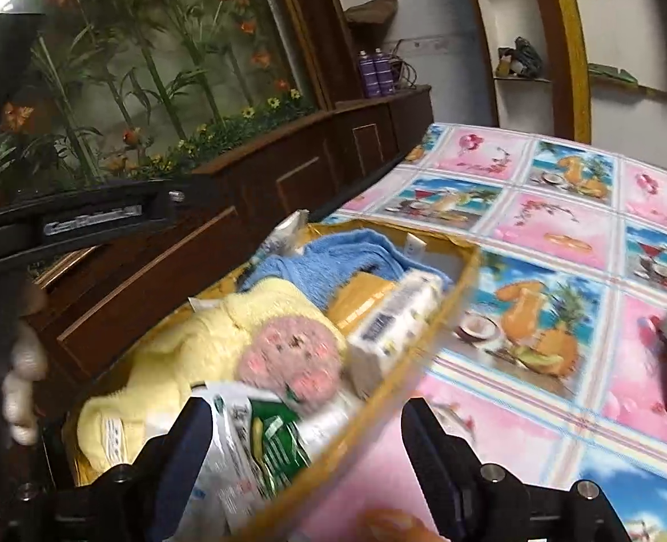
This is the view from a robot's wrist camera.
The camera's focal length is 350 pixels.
Q1. Please tell me the depth of pixel (81,274) as seen from the camera. Report lengths in centimeters. Reply in plain English.
A1. That's 73.3 centimetres.

Q2. how far between pixel (208,177) and pixel (372,117)
Report lengths in centimeters. Reply in plain English.
A2. Roughly 132.5 centimetres.

Q3. Pixel (215,350) is how far from the camera? Report lengths in centimeters. Reply in plain English.
A3. Its depth is about 18.3 centimetres.

Q4. Give the range difference of pixel (299,135) relative to pixel (177,331). Report lengths in centimeters. Reply in plain English.
A4. About 101.6 centimetres further away.

Q5. I'm checking: pixel (578,450) further than 30 centimetres from the camera? (yes/no)
A5. No

Q6. how about pixel (372,117), is it farther than 260 centimetres from the camera
(yes/no)
A6. No

Q7. Please tell me the depth of pixel (208,177) as seen from the camera. Report lengths in centimeters. Reply in plain English.
A7. 17.1 centimetres.

